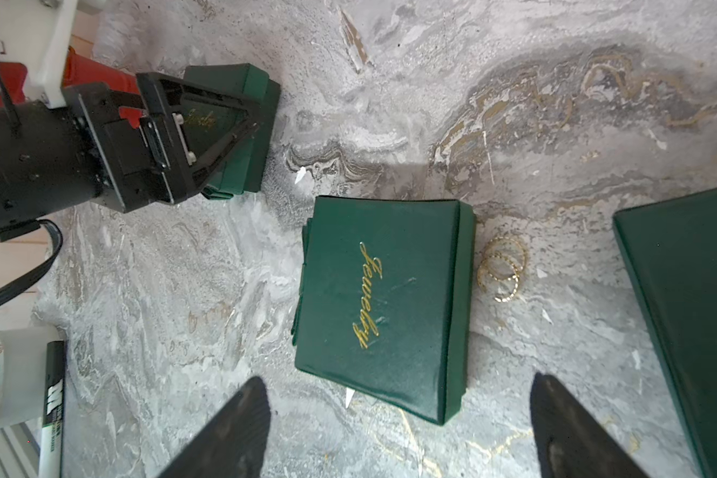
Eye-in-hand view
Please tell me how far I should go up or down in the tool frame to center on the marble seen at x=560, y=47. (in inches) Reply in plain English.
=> Aligning the fingers with the marble seen at x=560, y=47, as seen in the wrist camera, takes a vertical move of 2.6 in up.
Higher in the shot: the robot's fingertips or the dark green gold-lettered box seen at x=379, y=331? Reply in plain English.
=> In the shot, the dark green gold-lettered box seen at x=379, y=331 appears higher than the robot's fingertips.
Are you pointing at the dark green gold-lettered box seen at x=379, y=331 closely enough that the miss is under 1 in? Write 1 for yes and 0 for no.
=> 0
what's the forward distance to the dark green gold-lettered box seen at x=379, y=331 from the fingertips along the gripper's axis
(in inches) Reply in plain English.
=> The axial distance from the jaws to the dark green gold-lettered box seen at x=379, y=331 is 2.3 in.
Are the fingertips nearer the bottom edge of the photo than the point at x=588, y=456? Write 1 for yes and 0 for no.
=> 0.
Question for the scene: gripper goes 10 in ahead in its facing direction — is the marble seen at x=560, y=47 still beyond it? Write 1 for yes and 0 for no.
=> 0
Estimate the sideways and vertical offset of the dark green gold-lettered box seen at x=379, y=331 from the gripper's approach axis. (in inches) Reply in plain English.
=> To line the gripper up with the dark green gold-lettered box seen at x=379, y=331 in its own frame, it should move 0.5 in left and 1.6 in down.
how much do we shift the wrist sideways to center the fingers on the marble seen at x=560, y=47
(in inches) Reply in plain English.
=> To be in line with the marble seen at x=560, y=47, the fingertips should slide 3.0 in right.
